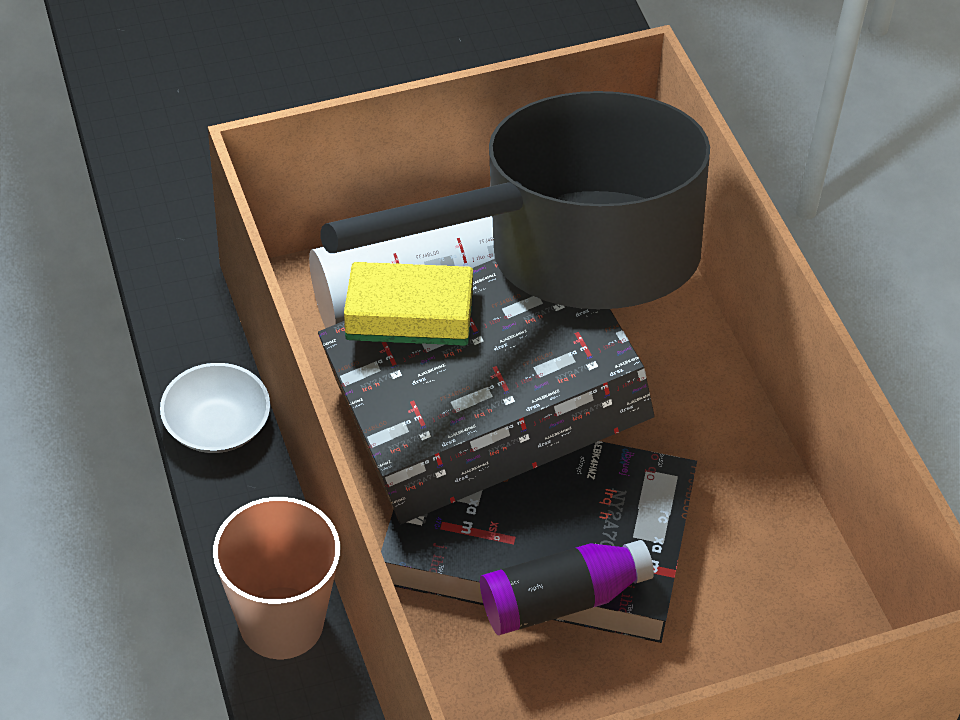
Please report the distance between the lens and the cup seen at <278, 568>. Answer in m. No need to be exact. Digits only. 1.6
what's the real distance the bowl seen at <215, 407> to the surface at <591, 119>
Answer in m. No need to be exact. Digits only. 0.4
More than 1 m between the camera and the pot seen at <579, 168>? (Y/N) Y
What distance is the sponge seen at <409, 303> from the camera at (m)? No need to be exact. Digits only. 1.6
